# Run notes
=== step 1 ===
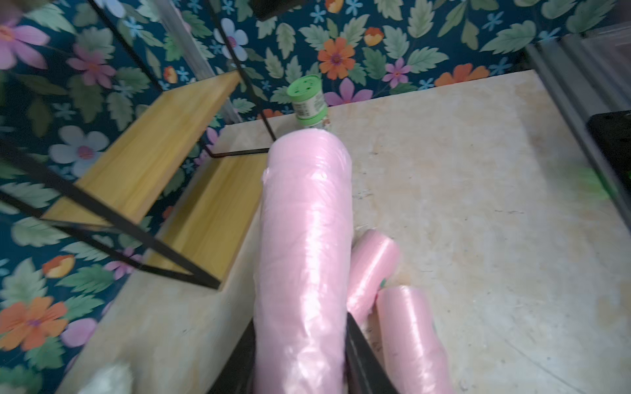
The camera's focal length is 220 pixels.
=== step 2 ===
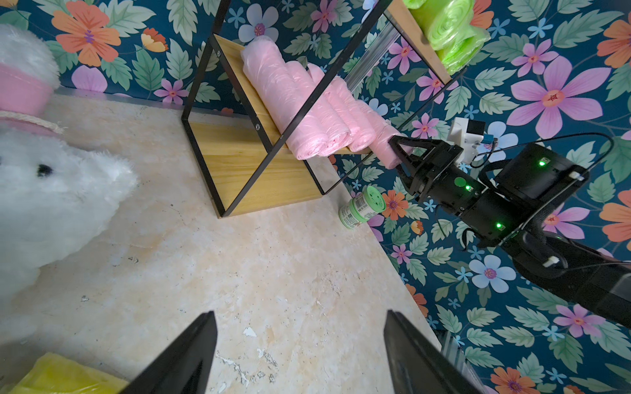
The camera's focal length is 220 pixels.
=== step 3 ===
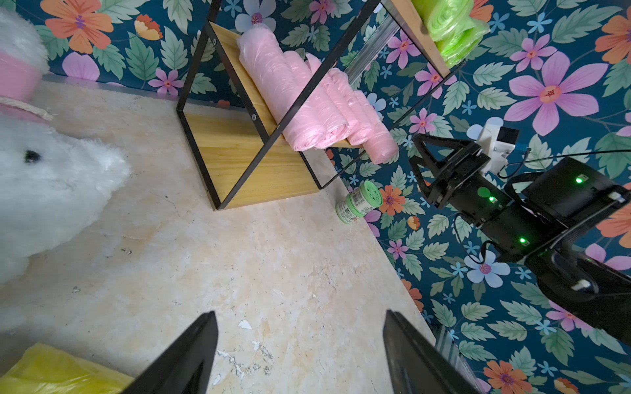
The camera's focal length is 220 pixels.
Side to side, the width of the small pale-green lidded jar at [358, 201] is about 6.3 cm.
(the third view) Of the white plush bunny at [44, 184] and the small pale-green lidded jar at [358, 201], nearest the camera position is the white plush bunny.
